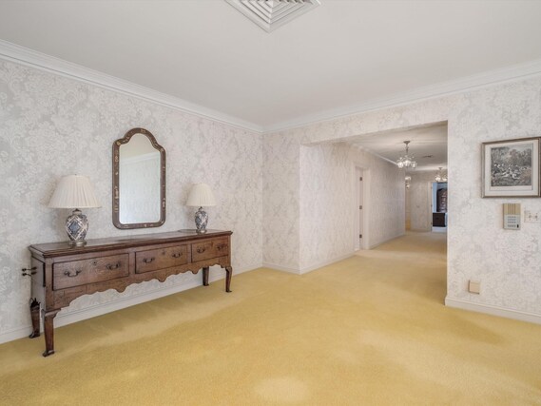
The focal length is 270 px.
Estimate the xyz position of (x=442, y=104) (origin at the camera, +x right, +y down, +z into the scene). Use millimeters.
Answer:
(2001, -1154, 3261)

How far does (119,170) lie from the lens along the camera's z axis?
295cm

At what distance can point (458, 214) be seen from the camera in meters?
3.19

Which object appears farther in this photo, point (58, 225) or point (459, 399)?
point (58, 225)

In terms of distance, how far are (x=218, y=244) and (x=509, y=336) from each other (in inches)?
119

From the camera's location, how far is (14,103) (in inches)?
90.2

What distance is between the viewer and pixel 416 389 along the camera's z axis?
5.82 feet

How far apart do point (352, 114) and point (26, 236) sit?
4.02m

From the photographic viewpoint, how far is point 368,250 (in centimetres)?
682

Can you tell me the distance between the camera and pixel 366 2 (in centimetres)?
190

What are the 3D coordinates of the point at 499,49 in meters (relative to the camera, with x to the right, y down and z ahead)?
(2.07, -1.39, 2.56)

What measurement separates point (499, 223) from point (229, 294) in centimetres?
316

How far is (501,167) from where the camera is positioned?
2.95 meters

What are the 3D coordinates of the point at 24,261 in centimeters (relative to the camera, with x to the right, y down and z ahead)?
(-222, 53, 233)

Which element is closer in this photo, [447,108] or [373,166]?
[447,108]

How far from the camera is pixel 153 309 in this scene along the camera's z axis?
300 centimetres

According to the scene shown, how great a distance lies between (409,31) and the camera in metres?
2.24

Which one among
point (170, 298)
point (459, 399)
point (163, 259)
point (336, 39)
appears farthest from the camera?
point (170, 298)

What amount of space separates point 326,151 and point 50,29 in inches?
169

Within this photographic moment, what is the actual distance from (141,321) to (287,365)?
160 centimetres

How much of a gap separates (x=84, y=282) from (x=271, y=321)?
175 cm

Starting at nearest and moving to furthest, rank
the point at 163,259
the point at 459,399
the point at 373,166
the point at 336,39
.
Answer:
the point at 459,399, the point at 336,39, the point at 163,259, the point at 373,166

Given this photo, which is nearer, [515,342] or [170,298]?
[515,342]
